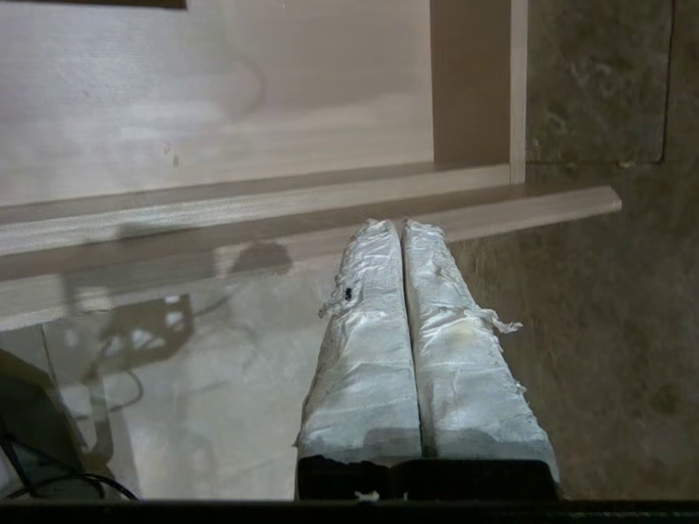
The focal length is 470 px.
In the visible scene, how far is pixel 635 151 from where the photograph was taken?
1.369 ft

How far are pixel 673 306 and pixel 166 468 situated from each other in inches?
27.06

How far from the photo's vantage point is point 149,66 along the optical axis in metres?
0.377

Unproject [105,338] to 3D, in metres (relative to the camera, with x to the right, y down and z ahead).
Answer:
(-0.326, 0.103, 0.633)

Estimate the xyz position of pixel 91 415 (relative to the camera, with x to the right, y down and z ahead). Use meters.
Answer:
(-0.352, 0.210, 0.645)

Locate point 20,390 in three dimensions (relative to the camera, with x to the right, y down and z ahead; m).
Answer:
(-0.349, 0.137, 0.503)

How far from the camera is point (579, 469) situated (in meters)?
0.573

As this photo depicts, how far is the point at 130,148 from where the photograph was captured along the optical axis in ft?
1.255

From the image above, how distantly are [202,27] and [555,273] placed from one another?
1.445 ft

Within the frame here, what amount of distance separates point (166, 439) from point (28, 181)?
1.538 feet

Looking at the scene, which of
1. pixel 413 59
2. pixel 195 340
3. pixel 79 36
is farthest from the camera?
pixel 195 340

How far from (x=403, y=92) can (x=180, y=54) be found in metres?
0.210

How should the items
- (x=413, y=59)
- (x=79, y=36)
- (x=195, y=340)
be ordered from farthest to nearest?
(x=195, y=340) > (x=413, y=59) > (x=79, y=36)

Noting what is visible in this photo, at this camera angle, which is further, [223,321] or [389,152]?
[223,321]

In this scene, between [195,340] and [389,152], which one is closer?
[389,152]

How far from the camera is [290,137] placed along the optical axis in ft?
1.425

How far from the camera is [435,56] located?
469 mm

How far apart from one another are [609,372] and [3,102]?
0.599 m

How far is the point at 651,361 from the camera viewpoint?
1.463 ft

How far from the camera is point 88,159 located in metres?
0.371

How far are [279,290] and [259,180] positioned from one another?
333 millimetres

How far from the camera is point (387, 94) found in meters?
0.465

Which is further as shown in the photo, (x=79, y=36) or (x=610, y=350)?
(x=610, y=350)
